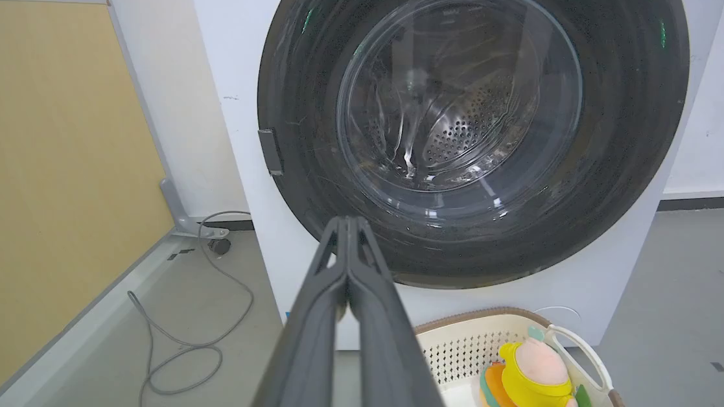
Prompt: So how far is the door at (630, 138) from the spot at pixel (271, 9)?
Response: ~446 millimetres

Prompt: Guess how far the door at (630, 138) is from the lens.
Response: ~372 millimetres

Prompt: So how far away from us is the spot at pixel (666, 364) in this picture?
Response: ~577 millimetres

